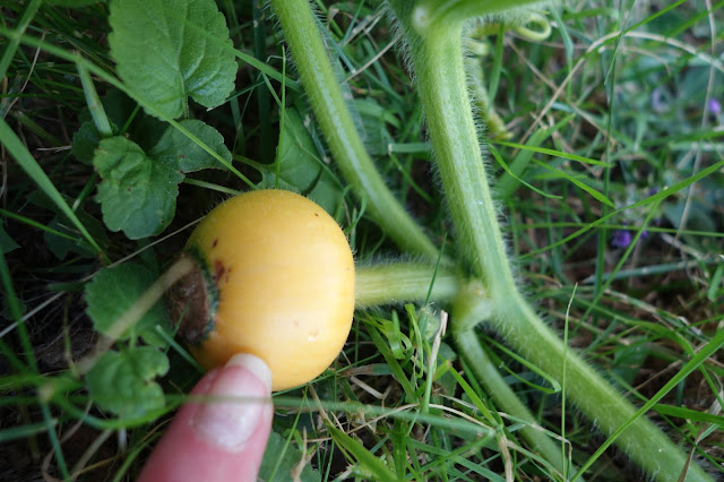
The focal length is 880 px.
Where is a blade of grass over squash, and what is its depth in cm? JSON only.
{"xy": [553, 153], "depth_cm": 22.4}
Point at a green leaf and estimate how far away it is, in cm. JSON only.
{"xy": [300, 166], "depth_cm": 22.4}
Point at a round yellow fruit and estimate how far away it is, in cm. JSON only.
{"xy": [274, 285], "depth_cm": 18.0}
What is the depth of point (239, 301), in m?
0.180
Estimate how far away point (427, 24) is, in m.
0.197
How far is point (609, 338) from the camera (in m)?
0.245
